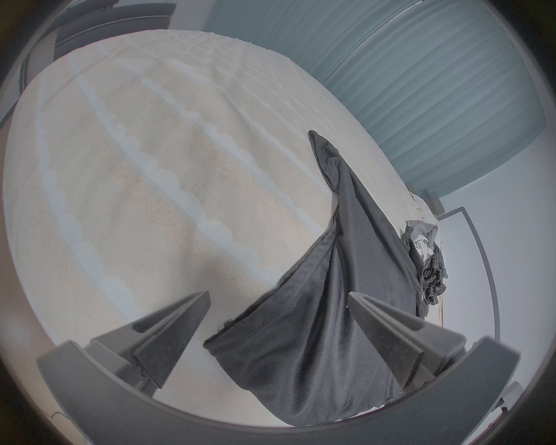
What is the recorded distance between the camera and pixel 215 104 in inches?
6.03

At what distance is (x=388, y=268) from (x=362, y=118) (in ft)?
4.836

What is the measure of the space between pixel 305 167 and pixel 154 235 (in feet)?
0.652

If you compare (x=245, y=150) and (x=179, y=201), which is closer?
(x=179, y=201)

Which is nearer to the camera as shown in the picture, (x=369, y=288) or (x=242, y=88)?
(x=369, y=288)

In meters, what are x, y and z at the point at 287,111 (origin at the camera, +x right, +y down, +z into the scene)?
(0.020, -0.220, 0.258)

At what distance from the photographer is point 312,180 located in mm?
206

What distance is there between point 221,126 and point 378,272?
0.305 meters

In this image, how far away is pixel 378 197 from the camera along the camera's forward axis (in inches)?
14.56

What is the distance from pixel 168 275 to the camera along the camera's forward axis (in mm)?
80

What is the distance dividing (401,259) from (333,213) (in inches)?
9.85

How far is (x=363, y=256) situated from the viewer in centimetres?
19.7

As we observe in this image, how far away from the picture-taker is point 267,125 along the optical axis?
0.199 m

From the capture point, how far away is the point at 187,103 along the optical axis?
0.133 metres

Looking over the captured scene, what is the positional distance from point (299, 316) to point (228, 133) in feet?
0.641

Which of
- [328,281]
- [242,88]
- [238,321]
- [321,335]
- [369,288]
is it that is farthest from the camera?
[242,88]

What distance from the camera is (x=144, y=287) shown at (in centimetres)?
6.9

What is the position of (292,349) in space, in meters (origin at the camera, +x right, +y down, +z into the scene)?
(0.013, 0.104, 0.099)

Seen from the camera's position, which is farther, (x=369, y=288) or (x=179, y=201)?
(x=369, y=288)

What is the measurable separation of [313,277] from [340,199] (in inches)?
4.70

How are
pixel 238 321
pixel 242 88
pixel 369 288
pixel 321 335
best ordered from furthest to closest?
pixel 242 88 > pixel 369 288 > pixel 321 335 > pixel 238 321

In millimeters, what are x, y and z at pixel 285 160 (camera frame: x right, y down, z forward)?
(11, -81, 188)

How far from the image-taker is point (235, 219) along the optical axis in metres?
0.120
